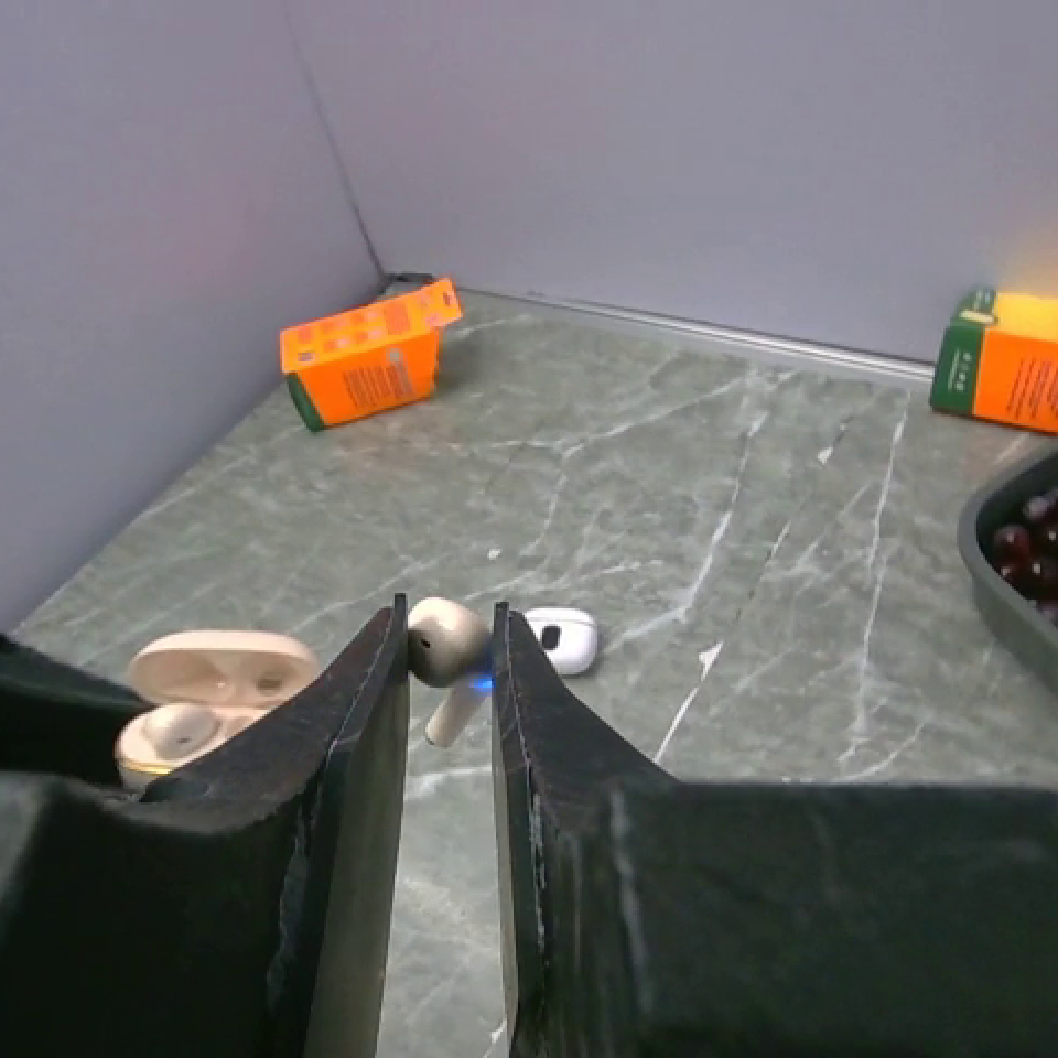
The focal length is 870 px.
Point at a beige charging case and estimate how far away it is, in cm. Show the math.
Pixel: (208, 682)
Endpoints: (124, 727), (291, 638)
Apparent size = √((291 − 124)² + (727 − 638)²) = 189 px
Actual size ≈ 5.1 cm
Depth = focal length × actual size ÷ apparent size = 870 × 5.1 ÷ 189 = 23.5 cm
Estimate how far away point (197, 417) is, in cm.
83.8
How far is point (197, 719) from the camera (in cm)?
23.0
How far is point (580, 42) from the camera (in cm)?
66.3
